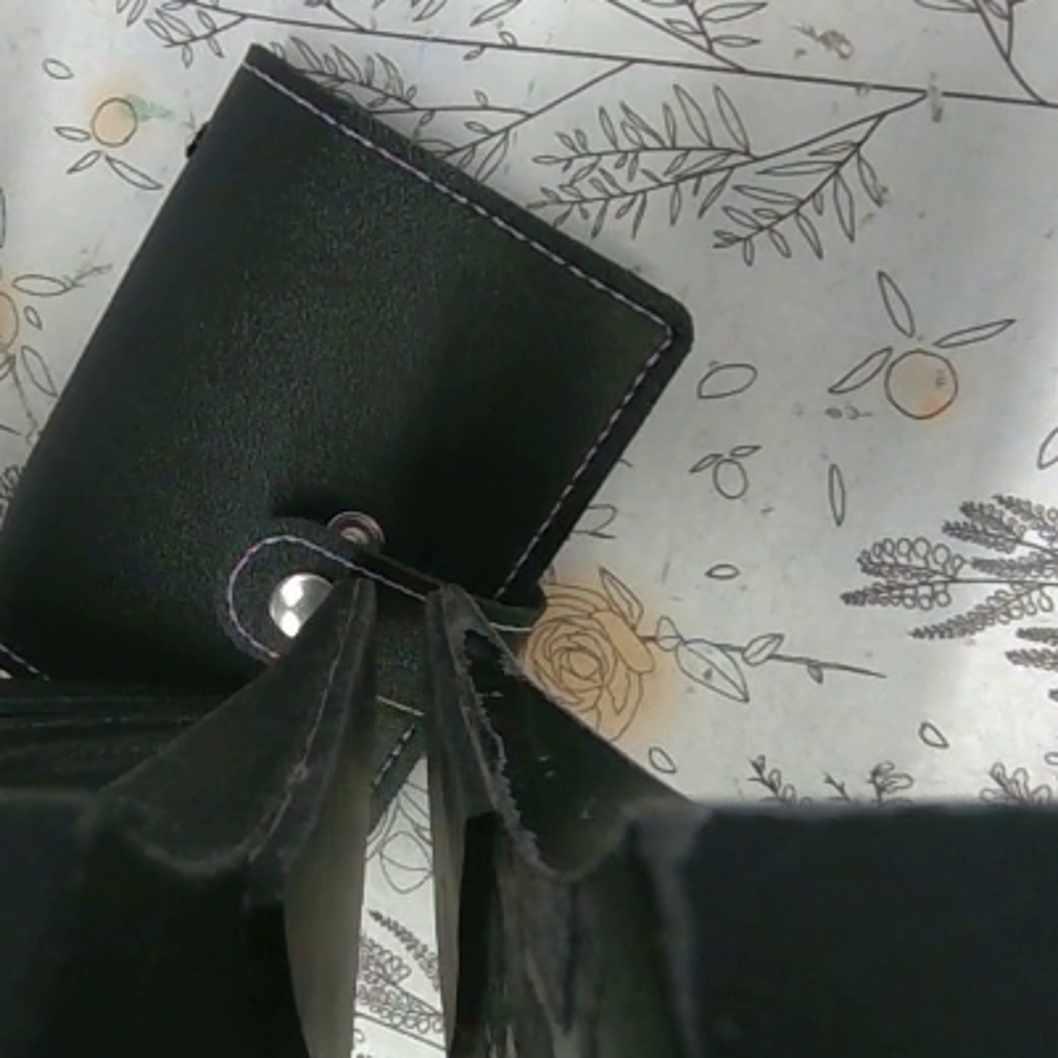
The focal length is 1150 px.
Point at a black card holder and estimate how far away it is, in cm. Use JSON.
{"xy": [373, 354], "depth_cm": 15.8}
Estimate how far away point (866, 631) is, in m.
0.158
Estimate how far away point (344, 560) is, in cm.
15.9
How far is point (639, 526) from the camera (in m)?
0.167
